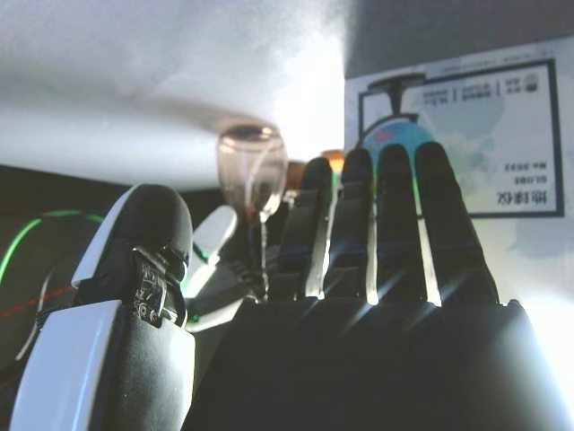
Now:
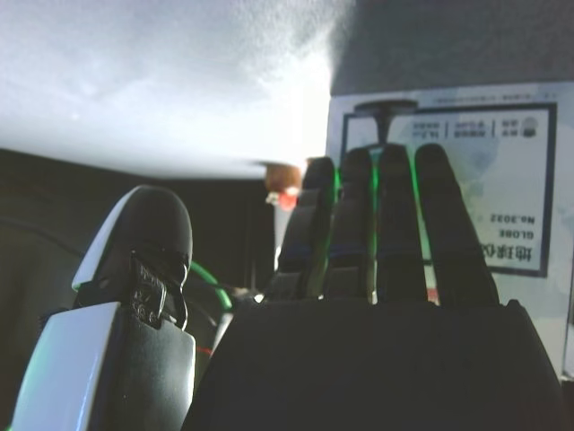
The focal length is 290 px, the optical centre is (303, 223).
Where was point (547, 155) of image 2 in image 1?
[550, 105]
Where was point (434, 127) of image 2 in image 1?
[443, 93]
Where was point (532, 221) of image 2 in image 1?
[544, 166]
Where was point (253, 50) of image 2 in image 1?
[277, 37]
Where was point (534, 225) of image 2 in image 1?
[547, 170]
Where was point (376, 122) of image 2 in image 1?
[389, 97]
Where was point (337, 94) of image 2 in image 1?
[351, 77]
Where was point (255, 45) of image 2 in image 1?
[279, 32]
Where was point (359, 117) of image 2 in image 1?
[372, 94]
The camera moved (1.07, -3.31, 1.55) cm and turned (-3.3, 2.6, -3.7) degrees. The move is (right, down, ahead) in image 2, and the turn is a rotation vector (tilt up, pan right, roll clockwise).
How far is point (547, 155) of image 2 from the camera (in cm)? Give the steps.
Same point in image 1: (550, 105)
Lens distortion: small
Corrected for the turn = (550, 105) rotated by (3.3, -2.6, 3.7) degrees = (541, 106)
Disparity in y = 106 - 155 = -49 px
Pixels from centre = 106 - 223 = -117 px
Depth = (focal length * move down - pixels from centre * move ahead) / disparity = (290 * (-3.31) - (-117) * 1.55) / (-49) = (-959.9 - (-181.35)) / (-49) = -778.55 / (-49) = 15.9 cm
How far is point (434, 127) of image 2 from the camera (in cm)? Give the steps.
Same point in image 1: (443, 93)
Lens distortion: small
Corrected for the turn = (443, 93) rotated by (3.3, -2.6, 3.7) degrees = (439, 85)
Disparity in y = 85 - 127 = -42 px
Pixels from centre = 85 - 223 = -138 px
Depth = (focal length * move down - pixels from centre * move ahead) / disparity = (290 * (-3.31) - (-138) * 1.55) / (-42) = (-959.9 - (-213.9)) / (-42) = -746 / (-42) = 17.8 cm
